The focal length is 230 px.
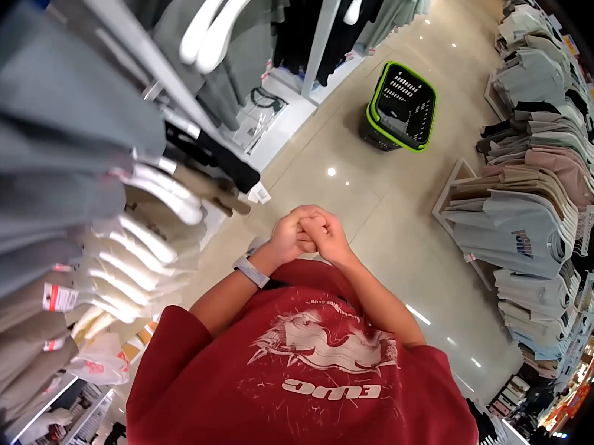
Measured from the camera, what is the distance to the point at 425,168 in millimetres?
1563

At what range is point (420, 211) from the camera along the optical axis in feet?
4.966

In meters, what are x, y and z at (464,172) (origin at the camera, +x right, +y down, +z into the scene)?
(1.428, -0.431, 1.513)

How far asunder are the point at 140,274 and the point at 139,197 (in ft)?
1.143

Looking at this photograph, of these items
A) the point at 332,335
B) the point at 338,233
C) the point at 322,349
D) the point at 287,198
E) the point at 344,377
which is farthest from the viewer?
the point at 287,198

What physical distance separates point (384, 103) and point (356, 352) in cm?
149.9

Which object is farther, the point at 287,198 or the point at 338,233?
the point at 287,198

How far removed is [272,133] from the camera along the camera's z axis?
1.302m

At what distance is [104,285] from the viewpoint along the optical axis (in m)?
0.494

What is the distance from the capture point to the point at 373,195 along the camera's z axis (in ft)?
4.738

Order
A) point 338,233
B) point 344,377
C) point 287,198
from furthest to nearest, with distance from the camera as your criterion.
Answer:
point 287,198 > point 338,233 > point 344,377

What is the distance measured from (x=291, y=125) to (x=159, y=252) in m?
1.090

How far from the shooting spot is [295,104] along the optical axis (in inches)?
51.99

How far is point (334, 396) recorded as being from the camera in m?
0.193

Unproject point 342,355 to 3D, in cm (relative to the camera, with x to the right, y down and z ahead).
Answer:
(6.3, 17.7, 26.2)

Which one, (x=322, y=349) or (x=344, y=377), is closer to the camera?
(x=344, y=377)

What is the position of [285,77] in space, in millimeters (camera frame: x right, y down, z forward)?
(-66, -955, 1277)

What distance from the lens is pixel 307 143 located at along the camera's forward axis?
1.396 meters

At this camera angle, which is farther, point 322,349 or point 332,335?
point 332,335

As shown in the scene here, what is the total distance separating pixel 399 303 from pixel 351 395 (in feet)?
0.769

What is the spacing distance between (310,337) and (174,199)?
1.587ft

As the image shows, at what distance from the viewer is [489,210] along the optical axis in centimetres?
77.2

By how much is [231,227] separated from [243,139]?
549mm
